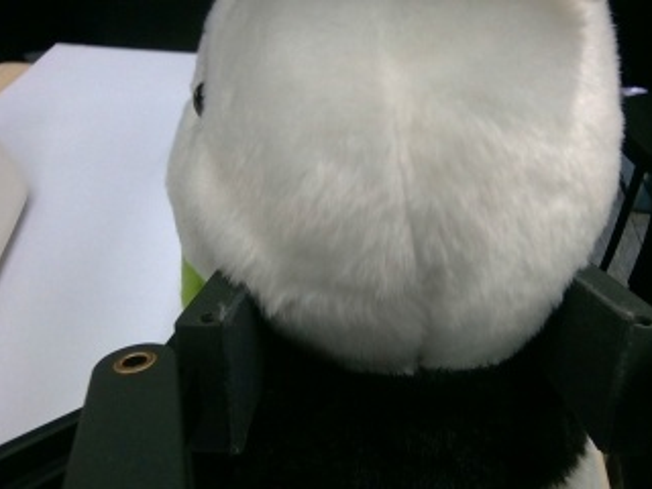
closer: point <90, 164> or point <13, 90>:
point <90, 164>
depth at point <353, 78> (millimetres):
70
point <622, 430> range from camera (millimetres):
68
range to point <388, 202> (millimetres):
67
Distance (point <13, 90>, point <622, 430>) (millimetres):
554
depth at point <404, 251> (millimetres):
67
